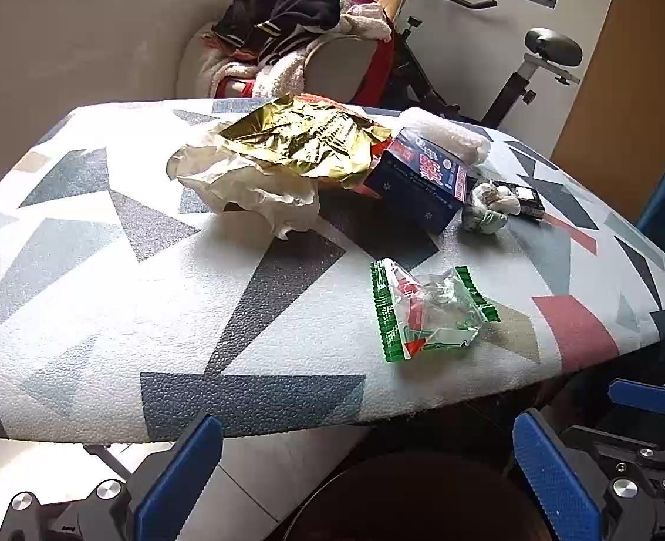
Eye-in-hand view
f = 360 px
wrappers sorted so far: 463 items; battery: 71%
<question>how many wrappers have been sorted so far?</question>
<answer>463 items have been sorted so far.</answer>
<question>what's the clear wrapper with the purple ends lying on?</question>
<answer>the clear wrapper's ends are actually green, and it's lying on the patterned table surface.</answer>
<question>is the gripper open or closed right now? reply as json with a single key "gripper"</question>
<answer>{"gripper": "open"}</answer>
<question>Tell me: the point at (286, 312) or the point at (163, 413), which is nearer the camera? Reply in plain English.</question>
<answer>Checking the point at (286, 312) against the point at (163, 413), the one with less depth is the point at (163, 413).</answer>
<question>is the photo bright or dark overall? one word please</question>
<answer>bright</answer>
